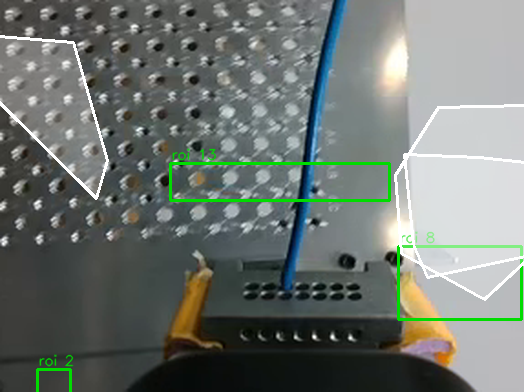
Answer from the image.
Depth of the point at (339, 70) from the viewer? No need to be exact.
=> 34 centimeters
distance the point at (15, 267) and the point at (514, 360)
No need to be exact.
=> 33 centimeters
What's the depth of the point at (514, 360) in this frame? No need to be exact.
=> 37 centimeters
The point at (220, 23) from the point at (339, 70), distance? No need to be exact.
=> 8 centimeters
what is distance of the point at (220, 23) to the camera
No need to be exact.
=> 34 centimeters
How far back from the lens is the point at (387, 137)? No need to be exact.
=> 34 centimeters
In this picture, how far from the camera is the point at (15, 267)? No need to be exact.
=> 33 centimeters
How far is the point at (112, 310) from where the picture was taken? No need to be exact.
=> 33 centimeters
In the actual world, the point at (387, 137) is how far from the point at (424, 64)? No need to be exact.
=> 6 centimeters
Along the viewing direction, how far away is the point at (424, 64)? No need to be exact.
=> 35 centimeters
